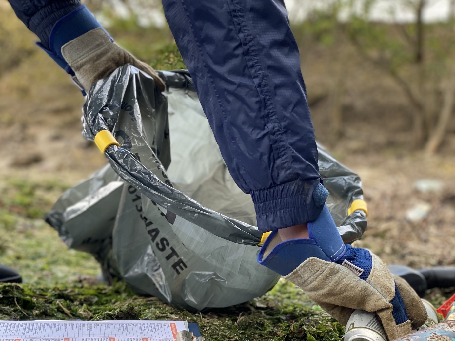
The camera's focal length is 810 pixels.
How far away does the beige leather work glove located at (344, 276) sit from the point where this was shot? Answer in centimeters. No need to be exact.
That's 96 cm.
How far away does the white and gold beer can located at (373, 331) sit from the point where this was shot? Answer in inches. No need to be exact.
39 in.
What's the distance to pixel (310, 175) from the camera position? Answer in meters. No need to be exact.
Depth: 0.92 m.
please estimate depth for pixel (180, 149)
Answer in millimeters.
1364 mm from the camera.
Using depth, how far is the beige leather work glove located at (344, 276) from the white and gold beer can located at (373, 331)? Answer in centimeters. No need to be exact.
Estimated: 8 cm.
